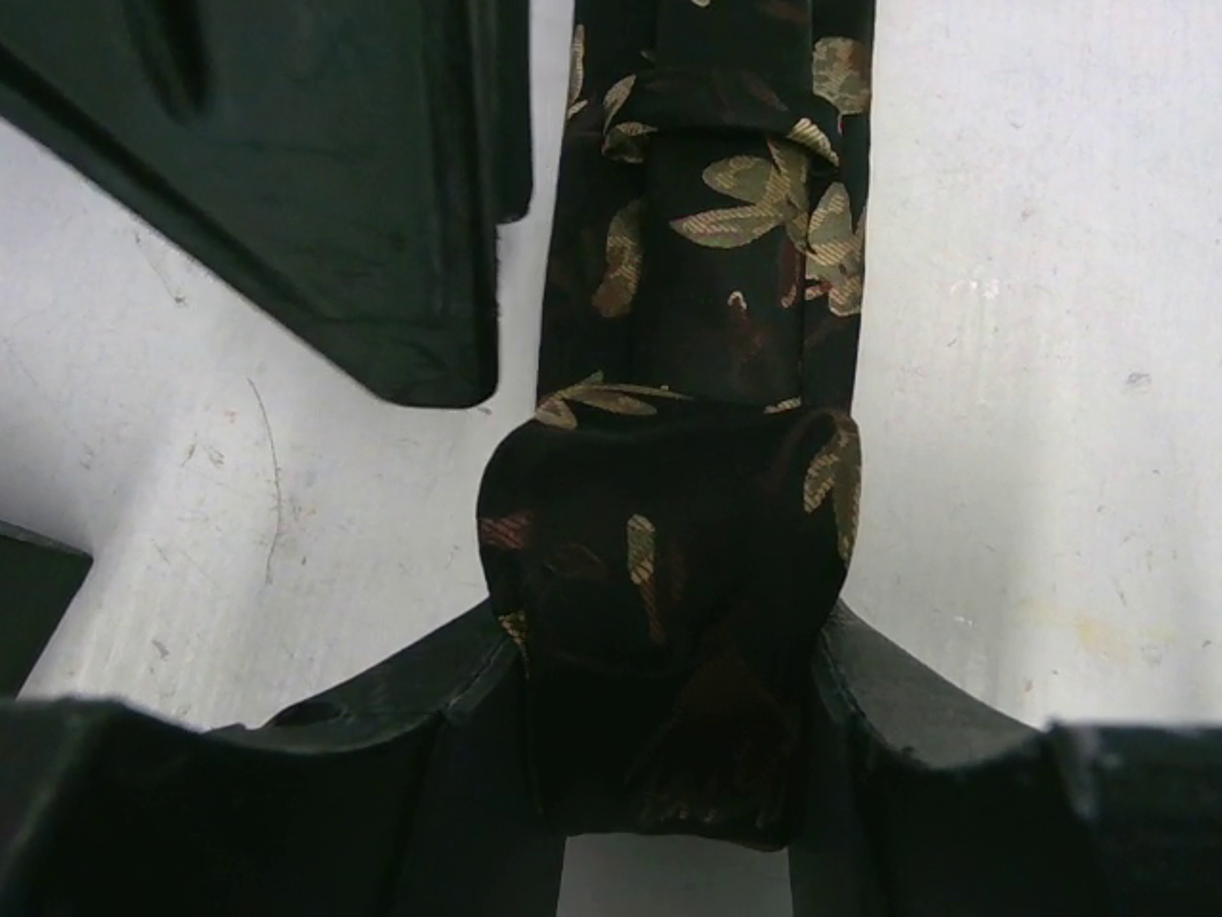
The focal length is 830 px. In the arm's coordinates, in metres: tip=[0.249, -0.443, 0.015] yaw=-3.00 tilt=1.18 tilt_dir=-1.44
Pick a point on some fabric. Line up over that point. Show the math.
Fabric: pixel (671, 486)
Going straight down, the gripper lands at: (681, 562)
Gap right in the image ≈ 0.000 m
Gap up in the image ≈ 0.000 m
Image right, in the arm's axes = (cos(yaw), sin(yaw)) = (cos(-3.00), sin(-3.00)) = (-0.990, -0.141)
Image up, in the arm's axes = (-sin(yaw), cos(yaw)) = (0.141, -0.990)
Move = gap right × image right + gap up × image up = 0.000 × (-0.990, -0.141) + 0.000 × (0.141, -0.990) = (0.000, 0.000) m
Goal = tip + move = (0.249, -0.443) + (0.000, 0.000) = (0.249, -0.443) m
Distance to move = √(0.000² + 0.000²) = 0.000 m
Lined up before the move (within 0.02 m)? 0.000 < 0.02, so yes
